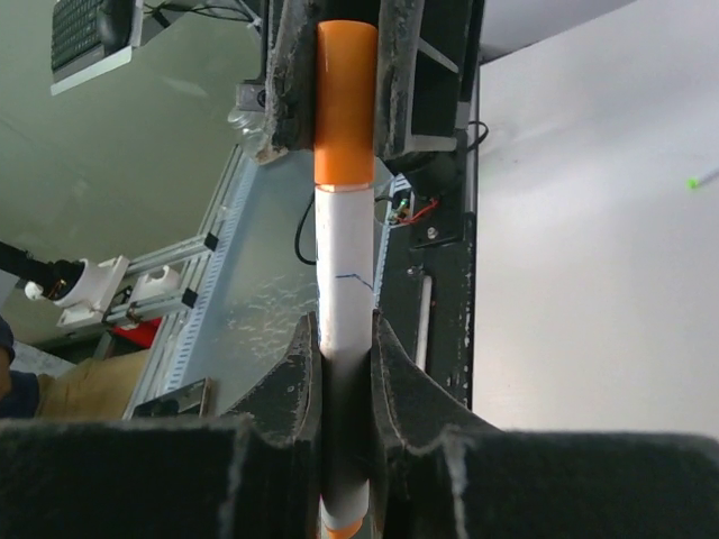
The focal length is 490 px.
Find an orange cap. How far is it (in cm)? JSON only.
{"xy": [346, 36], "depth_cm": 9.0}
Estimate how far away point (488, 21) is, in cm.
76.1
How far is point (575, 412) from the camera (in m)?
0.408
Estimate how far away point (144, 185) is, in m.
1.686
